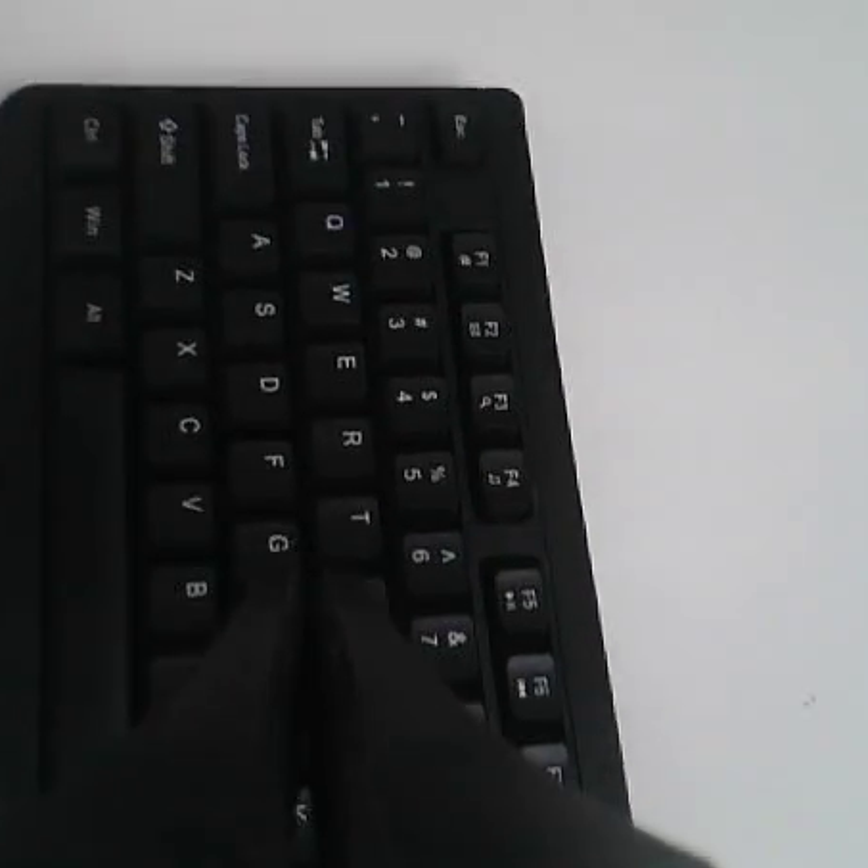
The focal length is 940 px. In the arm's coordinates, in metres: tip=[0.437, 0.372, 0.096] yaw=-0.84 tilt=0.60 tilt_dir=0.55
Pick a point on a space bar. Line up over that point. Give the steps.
Space bar: pixel (87, 637)
Going straight down, the gripper lands at: (236, 667)
Offset right in the image ≈ -0.034 m
Offset up in the image ≈ 0.006 m
Image right, in the arm's axes = (cos(yaw), sin(yaw)) = (cos(-0.84), sin(-0.84)) = (0.667, -0.745)
Image up, in the arm's axes = (-sin(yaw), cos(yaw)) = (0.745, 0.667)
Move = offset right × image right + offset up × image up = -0.034 × (0.667, -0.745) + 0.006 × (0.745, 0.667) = (-0.018, 0.029) m
New position = tip + move = (0.437, 0.372) + (-0.018, 0.029) = (0.419, 0.401) m
Distance to move = √((-0.018)² + 0.029²) = 0.034 m
Lined up already (within 0.02 m)? 0.034 ≥ 0.02, so no
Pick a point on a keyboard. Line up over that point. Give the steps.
Keyboard: pixel (261, 317)
Going straight down, the gripper lands at: (236, 667)
Offset right in the image ≈ 0.003 m
Offset up in the image ≈ 0.081 m
Image right, in the arm's axes = (cos(yaw), sin(yaw)) = (cos(-0.84), sin(-0.84)) = (0.667, -0.745)
Image up, in the arm's axes = (-sin(yaw), cos(yaw)) = (0.745, 0.667)
Move = offset right × image right + offset up × image up = 0.003 × (0.667, -0.745) + 0.081 × (0.745, 0.667) = (0.062, 0.052) m
New position = tip + move = (0.437, 0.372) + (0.062, 0.052) = (0.499, 0.424) m
Distance to move = √(0.062² + 0.052²) = 0.081 m
Lined up already (within 0.02 m)? 0.081 ≥ 0.02, so no
